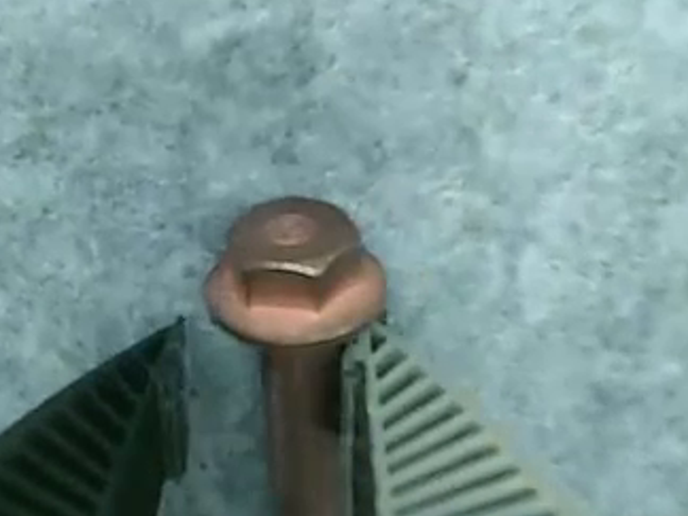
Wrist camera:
1. Measure the straight-line distance from the point at x=351, y=28 to the copper bolt @ x=294, y=270. In inches, please.
1.1 in.
2. i need the depth for the copper bolt @ x=294, y=270
In inches, please.
4.0 in.
3. What distance separates the point at x=262, y=151 from the camera in inches?
4.3 in.
4. the camera and the point at x=351, y=28 less than 8 in apart?
Yes.
5. Measure the straight-line distance from the point at x=213, y=230 to the point at x=585, y=500. In inches, please.
2.5 in.
6. Compute the depth of the point at x=406, y=381 in camera coordinates. In inches, please.
4.3 in.
7. Find the distance between the point at x=665, y=41 and the point at x=457, y=359. In inches, please.
1.8 in.
8. Please identify which of the point at x=213, y=230 and the point at x=585, y=500 is nearest the camera.
The point at x=213, y=230.
